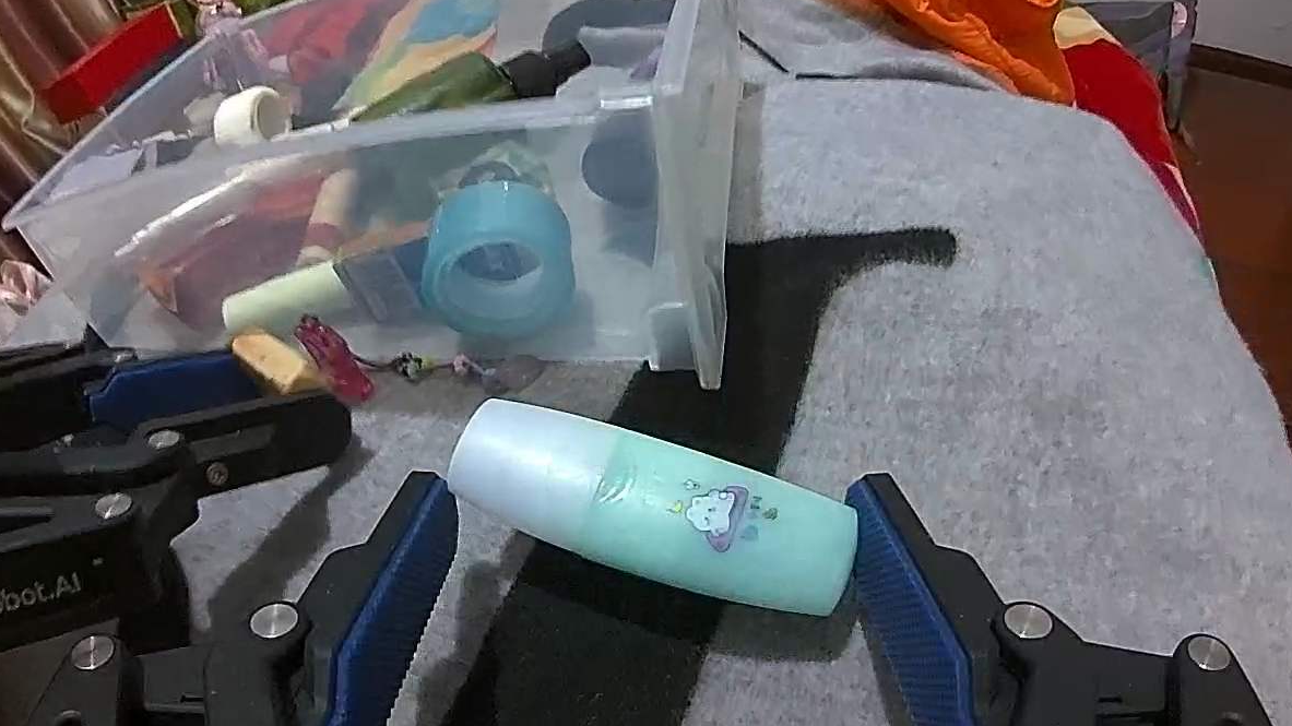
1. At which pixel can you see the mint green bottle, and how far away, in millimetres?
[659, 521], 106mm
